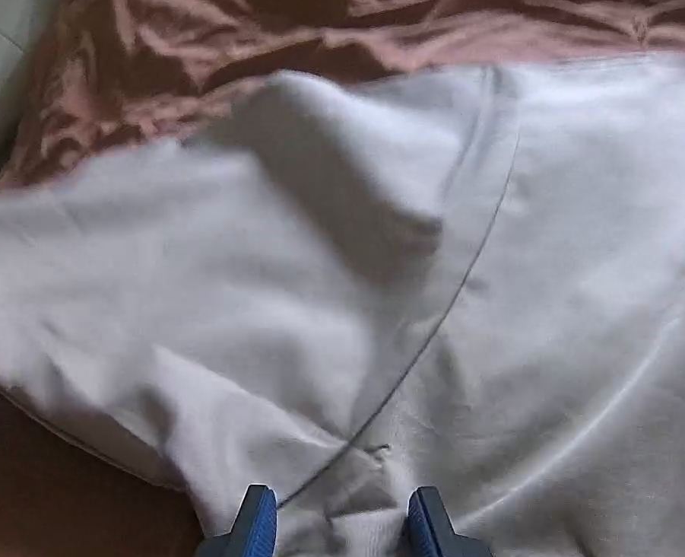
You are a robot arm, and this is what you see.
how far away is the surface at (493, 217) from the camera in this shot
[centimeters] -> The camera is 15.0 cm from the surface at (493, 217).
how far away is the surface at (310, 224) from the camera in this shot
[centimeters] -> The camera is 16.6 cm from the surface at (310, 224).
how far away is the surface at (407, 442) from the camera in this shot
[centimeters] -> The camera is 11.6 cm from the surface at (407, 442).
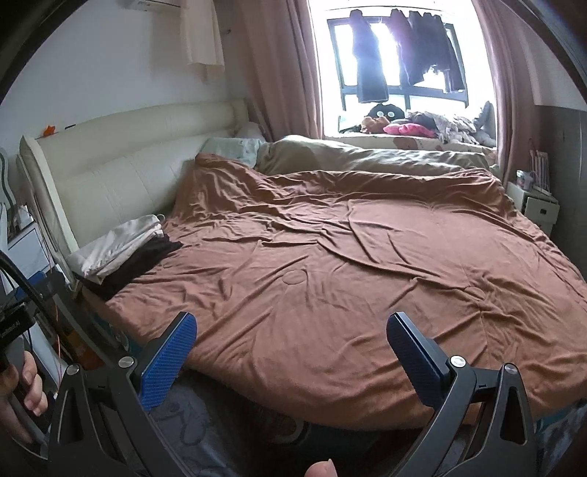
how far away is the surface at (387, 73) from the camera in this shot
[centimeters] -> The camera is 160.6 cm from the surface at (387, 73).
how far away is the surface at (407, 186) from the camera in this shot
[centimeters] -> The camera is 80.5 cm from the surface at (407, 186).
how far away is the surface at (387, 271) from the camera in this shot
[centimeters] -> The camera is 42.2 cm from the surface at (387, 271).
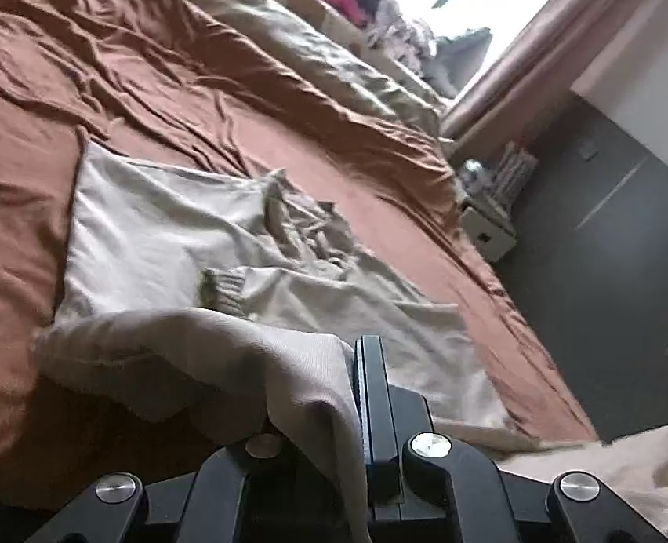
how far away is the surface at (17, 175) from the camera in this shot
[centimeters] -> The camera is 38.0 cm from the surface at (17, 175).
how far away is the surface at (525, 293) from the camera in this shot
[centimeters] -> The camera is 199.3 cm from the surface at (525, 293).
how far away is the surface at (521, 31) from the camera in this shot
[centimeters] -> The camera is 190.7 cm from the surface at (521, 31).
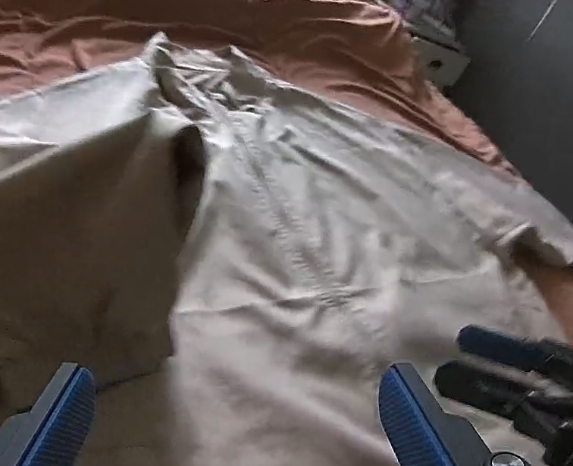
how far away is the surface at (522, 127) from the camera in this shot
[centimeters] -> The camera is 160.0 cm from the surface at (522, 127).
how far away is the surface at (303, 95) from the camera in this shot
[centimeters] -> The camera is 68.9 cm from the surface at (303, 95).
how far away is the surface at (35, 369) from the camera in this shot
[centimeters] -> The camera is 25.7 cm from the surface at (35, 369).
